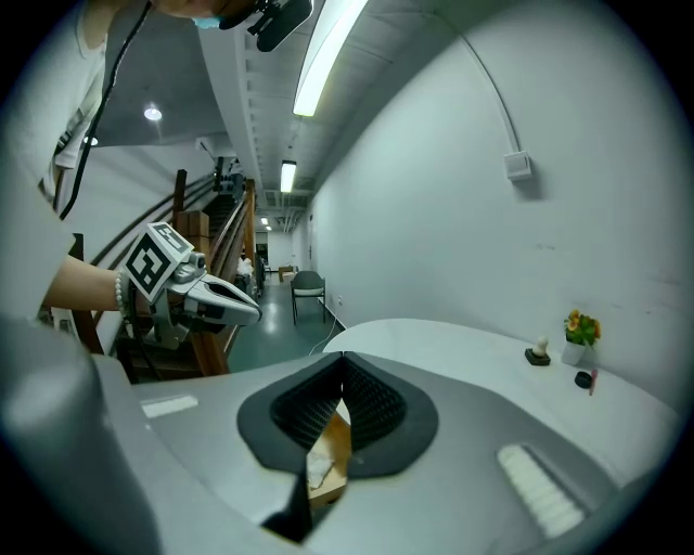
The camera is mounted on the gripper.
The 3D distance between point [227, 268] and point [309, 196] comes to 2.95 meters.
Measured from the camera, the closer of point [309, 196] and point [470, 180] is point [470, 180].
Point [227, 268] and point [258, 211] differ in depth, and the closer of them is point [227, 268].
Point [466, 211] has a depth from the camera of 0.56 meters.
